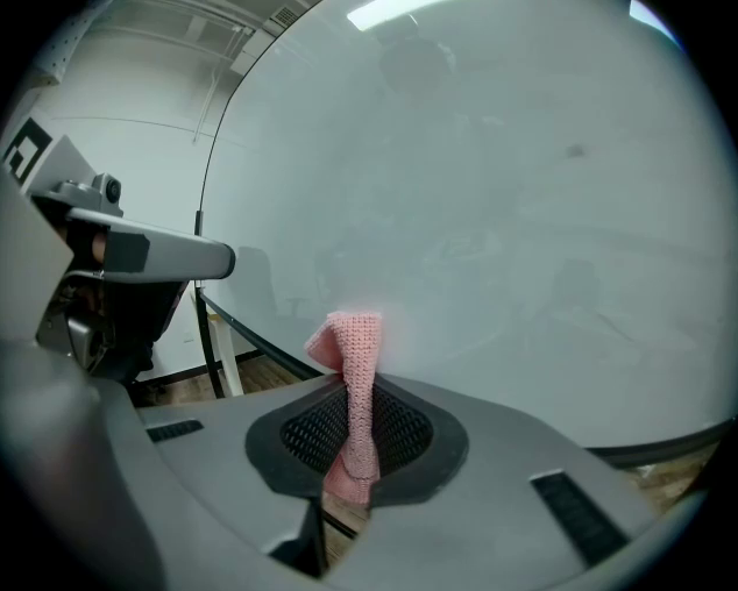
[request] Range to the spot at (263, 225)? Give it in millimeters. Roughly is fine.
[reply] ~179 millimeters
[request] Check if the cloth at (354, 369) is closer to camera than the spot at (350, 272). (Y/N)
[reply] Y
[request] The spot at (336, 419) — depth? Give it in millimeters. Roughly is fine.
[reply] ~85 millimeters
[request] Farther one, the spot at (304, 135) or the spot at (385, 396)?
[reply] the spot at (304, 135)
